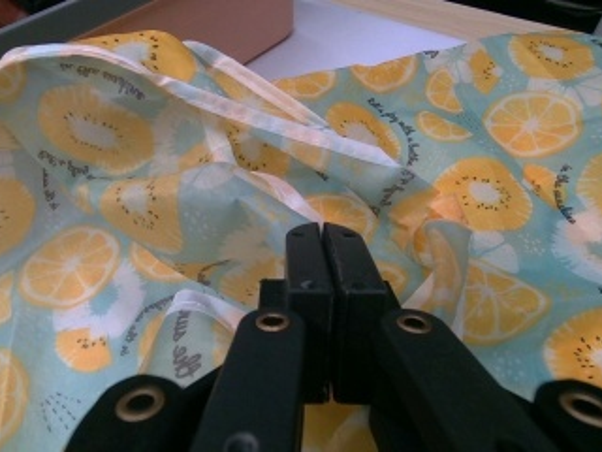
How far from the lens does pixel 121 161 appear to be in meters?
0.170

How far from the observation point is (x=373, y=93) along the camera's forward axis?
0.251 metres

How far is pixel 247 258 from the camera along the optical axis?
0.544ft

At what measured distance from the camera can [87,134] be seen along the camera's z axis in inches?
6.40

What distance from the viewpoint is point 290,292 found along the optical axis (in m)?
0.080

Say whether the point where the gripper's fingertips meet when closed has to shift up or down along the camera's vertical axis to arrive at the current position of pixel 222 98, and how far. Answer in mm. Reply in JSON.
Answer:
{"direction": "up", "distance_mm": 55}

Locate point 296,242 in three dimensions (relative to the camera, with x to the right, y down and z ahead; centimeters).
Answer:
(-0.1, 0.4, 10.2)

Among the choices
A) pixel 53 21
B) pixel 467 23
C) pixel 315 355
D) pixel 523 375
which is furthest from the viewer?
pixel 467 23

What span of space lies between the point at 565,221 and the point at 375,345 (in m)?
0.170

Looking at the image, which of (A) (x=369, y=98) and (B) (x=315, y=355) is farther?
(A) (x=369, y=98)

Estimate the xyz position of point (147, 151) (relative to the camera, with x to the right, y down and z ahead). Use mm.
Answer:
(-64, -31, 168)

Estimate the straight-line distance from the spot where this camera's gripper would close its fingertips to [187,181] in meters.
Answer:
0.067

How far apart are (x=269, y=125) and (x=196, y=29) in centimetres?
15.2

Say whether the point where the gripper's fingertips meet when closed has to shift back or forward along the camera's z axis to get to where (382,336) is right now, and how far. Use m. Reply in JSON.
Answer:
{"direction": "back", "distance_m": 0.041}

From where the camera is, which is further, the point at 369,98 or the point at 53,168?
the point at 369,98

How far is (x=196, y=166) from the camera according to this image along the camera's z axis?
160mm

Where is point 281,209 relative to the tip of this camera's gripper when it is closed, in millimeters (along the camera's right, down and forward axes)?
(-10, -12, 37)

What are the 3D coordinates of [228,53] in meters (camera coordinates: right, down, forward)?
(-0.053, -0.126, 0.295)

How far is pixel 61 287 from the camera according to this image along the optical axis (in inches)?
7.21

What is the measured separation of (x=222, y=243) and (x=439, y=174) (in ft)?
0.396

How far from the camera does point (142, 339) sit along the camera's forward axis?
16.5 centimetres

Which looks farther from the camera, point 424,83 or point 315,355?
point 424,83

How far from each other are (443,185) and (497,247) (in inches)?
1.65

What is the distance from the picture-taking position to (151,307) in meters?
0.172

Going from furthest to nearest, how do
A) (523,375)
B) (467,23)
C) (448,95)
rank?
(467,23) > (448,95) > (523,375)

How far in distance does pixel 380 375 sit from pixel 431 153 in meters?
0.171

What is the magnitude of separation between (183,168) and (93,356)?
0.087 meters
